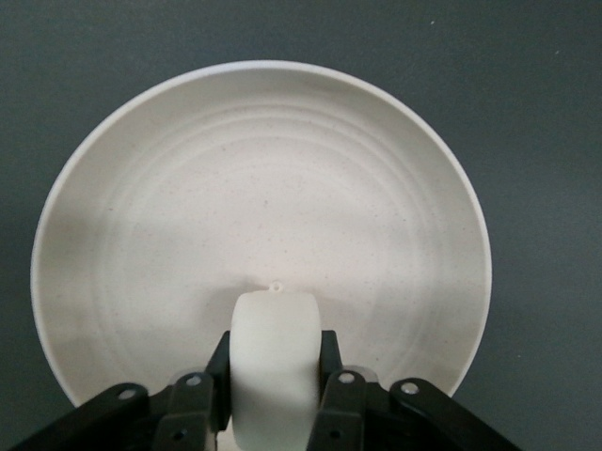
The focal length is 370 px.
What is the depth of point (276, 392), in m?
0.12
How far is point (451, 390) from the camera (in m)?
0.17
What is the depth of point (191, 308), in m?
0.18
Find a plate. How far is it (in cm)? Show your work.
Position in the image: (243, 176)
Edge pixels: (36, 236), (485, 223)
Size in the image = √((485 - 36)² + (236 - 223)²) = 449 px
Real size ≈ 18.6 cm
Distance = focal length · real size / size in the image = 370 · 18.6 / 449 = 15.3 cm
